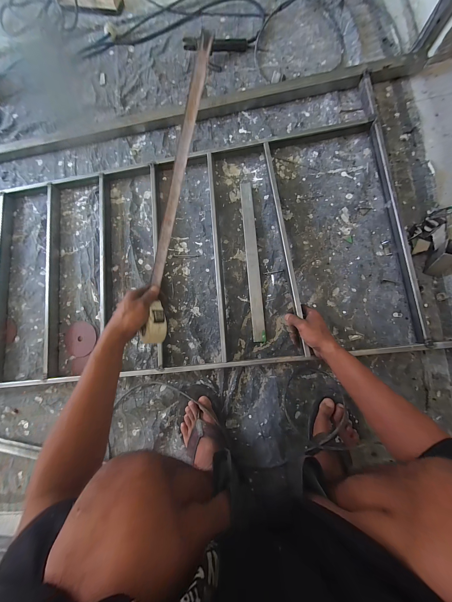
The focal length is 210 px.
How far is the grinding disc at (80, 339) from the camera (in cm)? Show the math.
Edge pixels: (80, 320), (80, 357)
Real span: about 11.0 cm
Span in pixels = 357 - 320 = 37 px
Depth = focal length * real span / span in pixels = 210 * 11.0 / 37 = 62.4 cm
